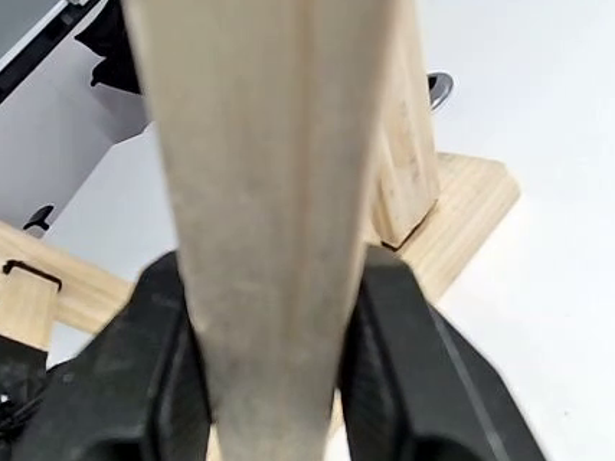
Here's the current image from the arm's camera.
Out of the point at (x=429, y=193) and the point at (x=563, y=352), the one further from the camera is the point at (x=429, y=193).
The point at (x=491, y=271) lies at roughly 23 centimeters from the camera.
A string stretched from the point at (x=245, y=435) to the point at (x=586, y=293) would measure 18 centimeters.
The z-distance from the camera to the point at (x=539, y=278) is 22 centimeters.
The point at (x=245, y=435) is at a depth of 8 centimeters.
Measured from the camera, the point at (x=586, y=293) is 20 centimeters away.
